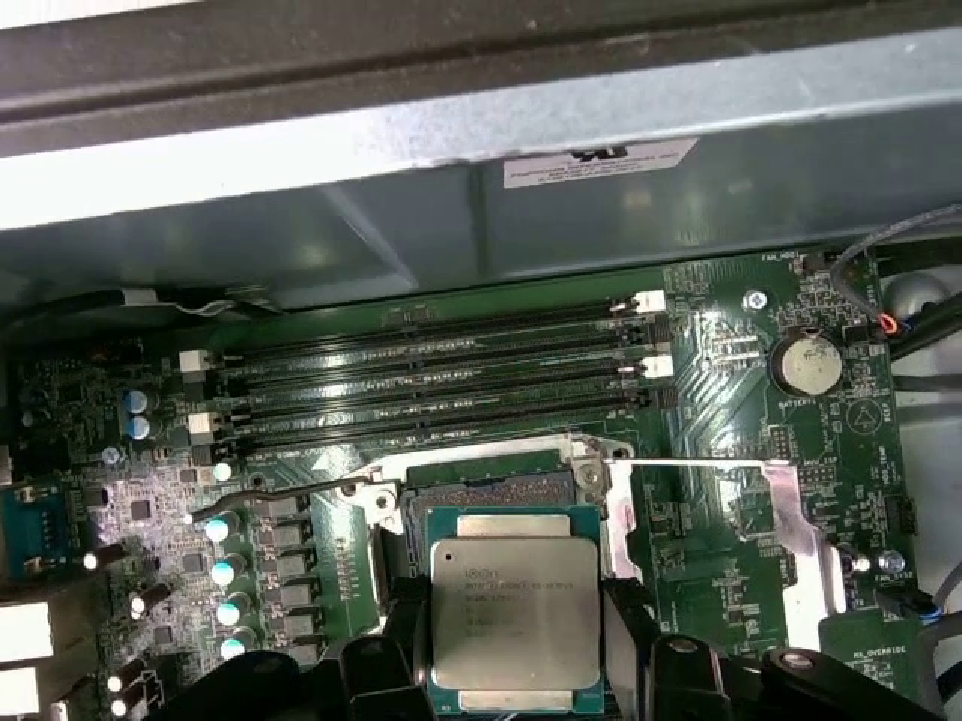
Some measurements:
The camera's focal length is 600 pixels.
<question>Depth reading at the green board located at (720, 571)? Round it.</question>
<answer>20 centimetres</answer>
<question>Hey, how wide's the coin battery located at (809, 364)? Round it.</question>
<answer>2 centimetres</answer>
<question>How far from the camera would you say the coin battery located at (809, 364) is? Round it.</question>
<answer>20 centimetres</answer>
